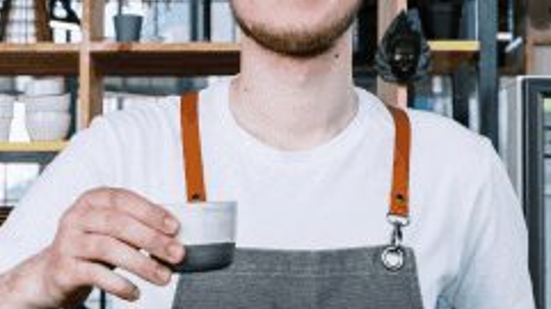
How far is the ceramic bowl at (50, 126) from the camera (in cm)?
304.7
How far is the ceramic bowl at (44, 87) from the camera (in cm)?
303.6
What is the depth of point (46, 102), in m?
3.047
